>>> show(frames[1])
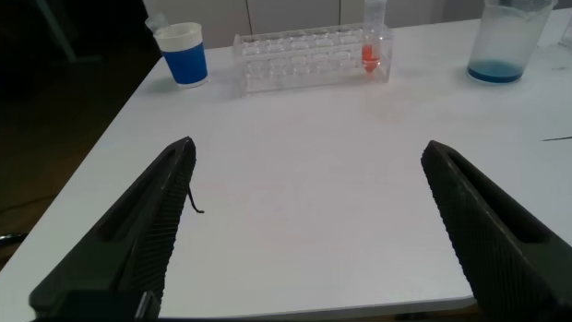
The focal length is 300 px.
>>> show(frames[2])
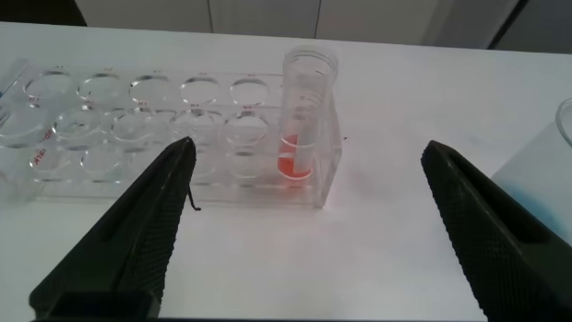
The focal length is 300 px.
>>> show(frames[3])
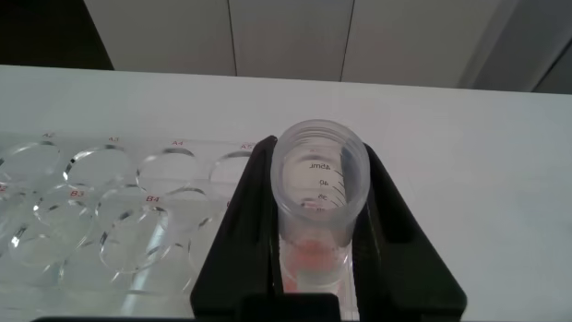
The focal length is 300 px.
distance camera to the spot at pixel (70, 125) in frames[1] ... 2.0 metres
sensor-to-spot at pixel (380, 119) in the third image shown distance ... 0.3 metres
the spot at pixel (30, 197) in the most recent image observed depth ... 0.2 metres
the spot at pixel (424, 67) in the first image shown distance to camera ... 0.5 metres
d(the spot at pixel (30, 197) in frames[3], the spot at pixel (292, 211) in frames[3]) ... 0.2 metres
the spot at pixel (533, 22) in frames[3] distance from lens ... 0.7 metres
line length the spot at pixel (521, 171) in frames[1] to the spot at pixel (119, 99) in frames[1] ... 2.5 metres
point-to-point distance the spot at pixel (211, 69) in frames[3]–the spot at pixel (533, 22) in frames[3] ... 0.9 metres
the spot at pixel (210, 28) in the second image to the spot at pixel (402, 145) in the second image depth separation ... 0.8 metres
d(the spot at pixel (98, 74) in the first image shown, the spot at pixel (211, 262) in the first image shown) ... 3.0 metres
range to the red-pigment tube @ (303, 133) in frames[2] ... 0.2 metres
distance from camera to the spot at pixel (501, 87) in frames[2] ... 0.4 metres
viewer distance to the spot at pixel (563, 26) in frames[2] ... 1.2 metres
